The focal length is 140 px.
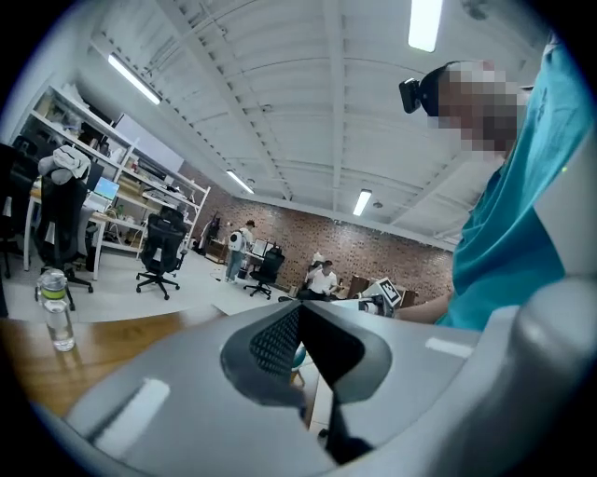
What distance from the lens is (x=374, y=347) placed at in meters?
0.050

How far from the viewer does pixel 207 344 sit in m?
0.050

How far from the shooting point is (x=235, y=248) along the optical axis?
3083 millimetres
